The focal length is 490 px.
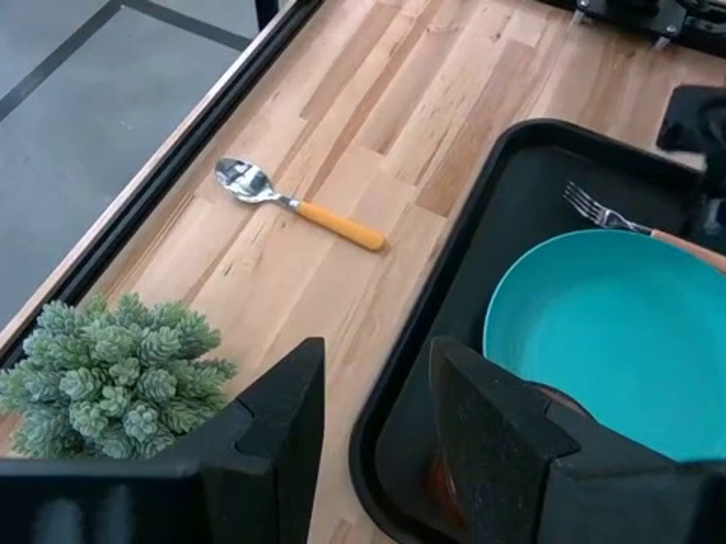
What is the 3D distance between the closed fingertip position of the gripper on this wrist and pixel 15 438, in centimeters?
29.0

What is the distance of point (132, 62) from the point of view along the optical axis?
5.938 ft

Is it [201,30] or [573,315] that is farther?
[201,30]

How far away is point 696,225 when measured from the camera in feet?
1.287

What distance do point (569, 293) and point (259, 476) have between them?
18.52 inches

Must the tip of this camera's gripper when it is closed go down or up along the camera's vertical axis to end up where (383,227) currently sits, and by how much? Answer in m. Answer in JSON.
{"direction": "up", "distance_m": 0.066}

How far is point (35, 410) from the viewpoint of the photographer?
0.929ft

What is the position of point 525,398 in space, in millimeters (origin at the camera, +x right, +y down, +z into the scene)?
(25, 20, 77)

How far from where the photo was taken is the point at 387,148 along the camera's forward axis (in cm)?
55.3

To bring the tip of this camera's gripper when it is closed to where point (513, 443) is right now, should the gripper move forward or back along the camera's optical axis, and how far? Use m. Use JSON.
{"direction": "back", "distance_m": 0.042}

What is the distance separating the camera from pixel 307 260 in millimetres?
487

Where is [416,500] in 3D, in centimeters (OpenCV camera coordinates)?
(4.3, 18.4, 39.2)

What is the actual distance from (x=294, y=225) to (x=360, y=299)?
106 mm

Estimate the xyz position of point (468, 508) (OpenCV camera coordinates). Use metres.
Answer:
(0.018, 0.041, 0.086)

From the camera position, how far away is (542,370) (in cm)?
43.7

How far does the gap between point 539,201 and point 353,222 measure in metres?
0.199

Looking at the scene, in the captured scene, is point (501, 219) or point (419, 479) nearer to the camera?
point (419, 479)

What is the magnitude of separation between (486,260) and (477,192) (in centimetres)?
7.1

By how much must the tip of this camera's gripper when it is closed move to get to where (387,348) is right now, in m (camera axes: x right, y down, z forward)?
(0.018, 0.050, 0.341)

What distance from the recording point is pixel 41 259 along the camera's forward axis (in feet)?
4.724

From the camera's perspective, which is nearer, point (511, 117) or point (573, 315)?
point (573, 315)

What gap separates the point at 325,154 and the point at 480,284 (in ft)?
0.722

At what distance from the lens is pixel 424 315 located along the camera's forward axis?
0.450 metres

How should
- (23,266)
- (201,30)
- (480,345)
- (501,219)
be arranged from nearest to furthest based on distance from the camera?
(480,345), (501,219), (23,266), (201,30)

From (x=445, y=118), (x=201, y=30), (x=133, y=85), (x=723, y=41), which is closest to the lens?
(x=445, y=118)

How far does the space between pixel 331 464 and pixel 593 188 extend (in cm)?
39.5

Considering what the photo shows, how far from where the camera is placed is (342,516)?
1.270 ft
